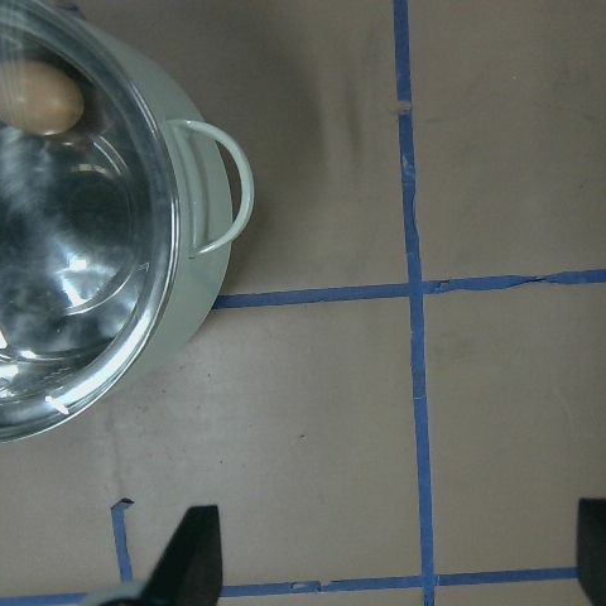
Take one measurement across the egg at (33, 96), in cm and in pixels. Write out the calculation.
Real size ≈ 4.2 cm
Edge pixels: (33, 61), (33, 133)
Size in the image = 133 − 61 = 72 px
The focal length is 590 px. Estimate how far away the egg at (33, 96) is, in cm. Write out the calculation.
Distance = focal length × real size / size in the image = 590 × 4.2 / 72 = 34.4 cm
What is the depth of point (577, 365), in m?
0.44
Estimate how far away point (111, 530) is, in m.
0.47
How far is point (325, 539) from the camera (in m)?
0.47
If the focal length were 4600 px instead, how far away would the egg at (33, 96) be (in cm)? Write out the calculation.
Distance = focal length × real size / size in the image = 4600 × 4.2 / 72 = 268.3 cm
